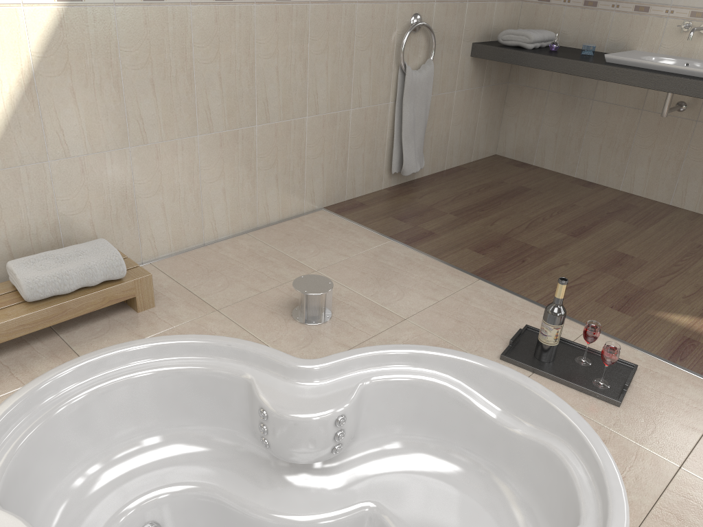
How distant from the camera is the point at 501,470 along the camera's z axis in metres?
2.05

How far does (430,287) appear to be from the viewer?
253cm

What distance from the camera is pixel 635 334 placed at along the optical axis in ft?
7.54

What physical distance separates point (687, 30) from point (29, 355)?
138 inches

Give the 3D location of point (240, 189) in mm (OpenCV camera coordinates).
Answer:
(-510, -340, 2801)

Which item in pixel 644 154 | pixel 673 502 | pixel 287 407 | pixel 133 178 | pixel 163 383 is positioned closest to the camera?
pixel 673 502

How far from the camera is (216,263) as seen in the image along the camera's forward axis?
2611mm

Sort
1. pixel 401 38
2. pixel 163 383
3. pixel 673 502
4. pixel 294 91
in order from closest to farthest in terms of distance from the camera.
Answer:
pixel 673 502, pixel 163 383, pixel 294 91, pixel 401 38

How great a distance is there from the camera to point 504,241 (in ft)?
9.81

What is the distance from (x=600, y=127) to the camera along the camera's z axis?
12.4 ft

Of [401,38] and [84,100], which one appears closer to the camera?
[84,100]

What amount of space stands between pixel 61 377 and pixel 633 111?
3.34 metres

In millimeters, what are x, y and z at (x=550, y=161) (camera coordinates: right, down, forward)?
(1332, -681, 4066)

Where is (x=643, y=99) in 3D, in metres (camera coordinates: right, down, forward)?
(1.70, -0.95, 3.55)

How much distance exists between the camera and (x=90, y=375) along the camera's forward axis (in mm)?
1948

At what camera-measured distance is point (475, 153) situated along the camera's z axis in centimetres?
414

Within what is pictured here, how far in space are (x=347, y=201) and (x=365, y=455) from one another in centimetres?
158

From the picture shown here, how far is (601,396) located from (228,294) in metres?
1.38

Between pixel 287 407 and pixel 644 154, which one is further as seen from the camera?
pixel 644 154

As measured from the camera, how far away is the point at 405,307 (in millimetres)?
2378

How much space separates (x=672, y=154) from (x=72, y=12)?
3168mm

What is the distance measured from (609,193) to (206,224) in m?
2.45

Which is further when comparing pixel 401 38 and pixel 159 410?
pixel 401 38
